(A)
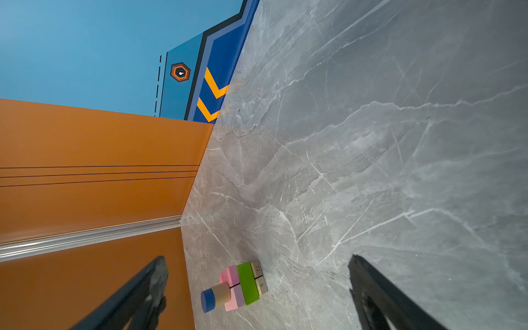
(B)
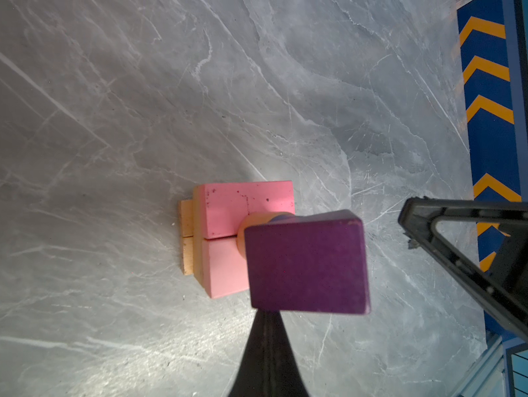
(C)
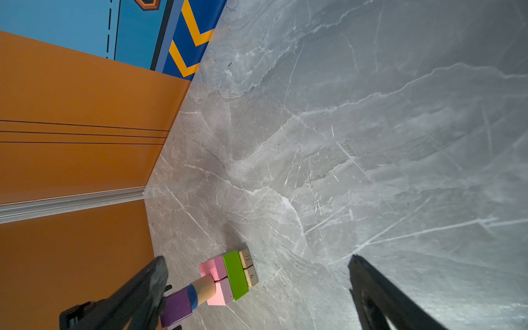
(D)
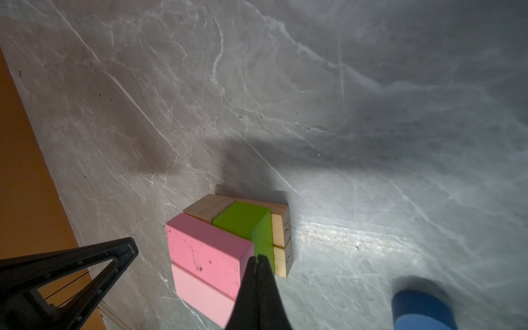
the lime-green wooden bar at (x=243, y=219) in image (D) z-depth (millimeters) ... 121
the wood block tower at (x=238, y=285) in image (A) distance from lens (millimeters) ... 328
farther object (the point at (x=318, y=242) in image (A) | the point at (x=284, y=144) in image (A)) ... point at (x=284, y=144) in image (A)
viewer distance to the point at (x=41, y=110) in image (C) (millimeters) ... 392
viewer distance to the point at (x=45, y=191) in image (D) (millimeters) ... 463
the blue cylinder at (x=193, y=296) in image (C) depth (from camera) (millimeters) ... 255
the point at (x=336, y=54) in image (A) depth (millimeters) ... 226
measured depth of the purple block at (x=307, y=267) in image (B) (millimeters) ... 76
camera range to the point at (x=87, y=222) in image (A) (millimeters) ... 723
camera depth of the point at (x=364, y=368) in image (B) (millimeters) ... 269
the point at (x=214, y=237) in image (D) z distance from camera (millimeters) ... 110
